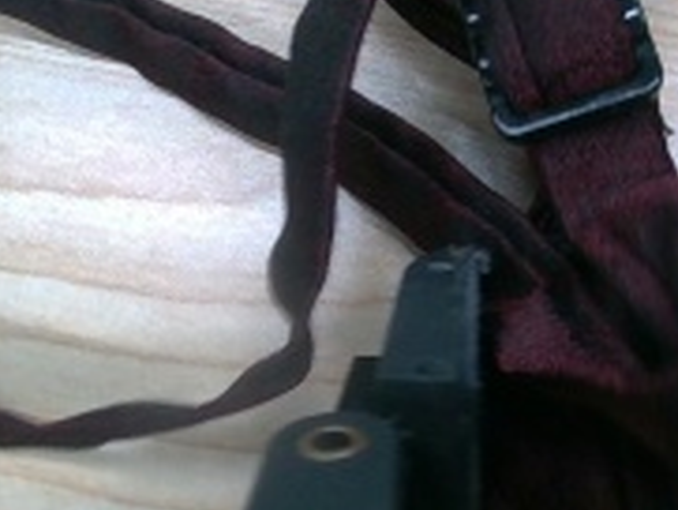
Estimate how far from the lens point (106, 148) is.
12.8 cm
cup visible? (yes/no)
no
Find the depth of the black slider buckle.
8.7 cm
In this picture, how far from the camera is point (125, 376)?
12.1 cm
